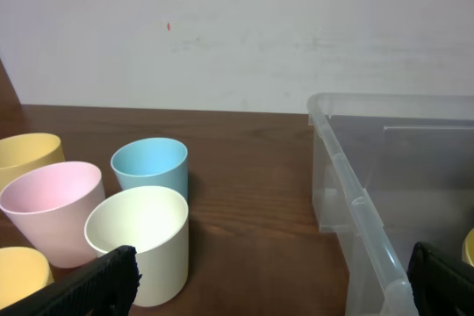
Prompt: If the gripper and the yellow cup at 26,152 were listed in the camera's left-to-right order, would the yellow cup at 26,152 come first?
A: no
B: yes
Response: B: yes

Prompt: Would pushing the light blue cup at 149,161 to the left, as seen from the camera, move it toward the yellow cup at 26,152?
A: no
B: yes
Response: B: yes

